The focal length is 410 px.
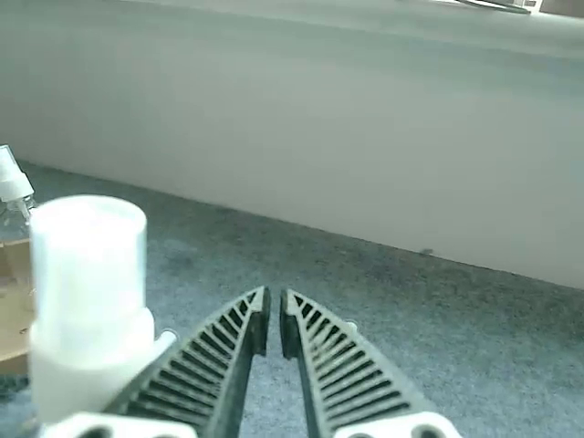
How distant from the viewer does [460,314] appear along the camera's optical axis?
1.337 ft

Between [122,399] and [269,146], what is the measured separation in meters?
0.436

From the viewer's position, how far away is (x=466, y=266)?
474mm

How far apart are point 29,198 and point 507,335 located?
434mm

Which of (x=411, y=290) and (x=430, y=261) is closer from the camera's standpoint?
(x=411, y=290)

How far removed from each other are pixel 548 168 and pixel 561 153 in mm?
18

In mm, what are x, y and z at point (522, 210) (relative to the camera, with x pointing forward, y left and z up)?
(436, -232, 9)

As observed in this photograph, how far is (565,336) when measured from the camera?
39.2 cm

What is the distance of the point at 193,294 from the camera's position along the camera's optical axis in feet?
1.326

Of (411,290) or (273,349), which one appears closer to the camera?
(273,349)

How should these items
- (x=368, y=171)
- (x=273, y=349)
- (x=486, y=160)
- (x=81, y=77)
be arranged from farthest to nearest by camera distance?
(x=81, y=77), (x=368, y=171), (x=486, y=160), (x=273, y=349)

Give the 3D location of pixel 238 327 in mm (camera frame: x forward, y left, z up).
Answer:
(103, 16, -27)

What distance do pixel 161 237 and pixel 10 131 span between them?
341 mm

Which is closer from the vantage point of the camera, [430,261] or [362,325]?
[362,325]

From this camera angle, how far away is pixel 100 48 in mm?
502

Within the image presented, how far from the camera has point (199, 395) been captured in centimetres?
8.0

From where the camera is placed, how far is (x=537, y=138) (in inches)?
15.64

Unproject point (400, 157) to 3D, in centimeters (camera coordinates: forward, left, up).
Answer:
(45.0, -10.7, 6.8)

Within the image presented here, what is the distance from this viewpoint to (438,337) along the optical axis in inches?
14.97

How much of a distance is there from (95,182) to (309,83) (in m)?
0.348

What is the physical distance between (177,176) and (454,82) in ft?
1.191

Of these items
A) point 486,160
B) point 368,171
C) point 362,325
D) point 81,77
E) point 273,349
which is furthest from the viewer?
point 81,77

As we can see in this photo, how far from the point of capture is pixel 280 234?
50.8 cm
